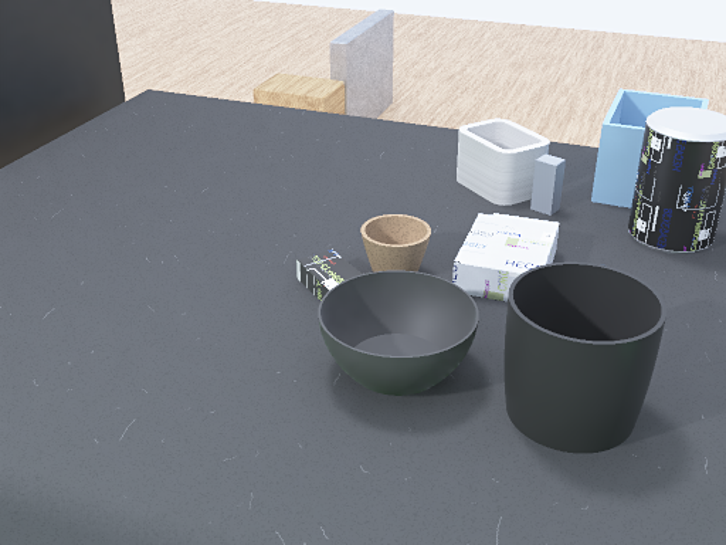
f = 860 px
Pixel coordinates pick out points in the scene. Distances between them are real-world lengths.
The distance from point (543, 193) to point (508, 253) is 0.141 m.
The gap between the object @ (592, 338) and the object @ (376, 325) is 0.021 m.
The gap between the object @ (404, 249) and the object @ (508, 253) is 0.026 m.
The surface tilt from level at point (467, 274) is 90 deg.
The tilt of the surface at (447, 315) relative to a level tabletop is 65 deg.
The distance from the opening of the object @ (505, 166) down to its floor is 0.047 m.
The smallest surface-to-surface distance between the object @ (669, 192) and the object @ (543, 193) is 0.067 m.
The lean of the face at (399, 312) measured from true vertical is 31 deg.
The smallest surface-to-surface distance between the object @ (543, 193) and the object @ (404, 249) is 0.152 m.
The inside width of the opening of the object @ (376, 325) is 0.105 m.
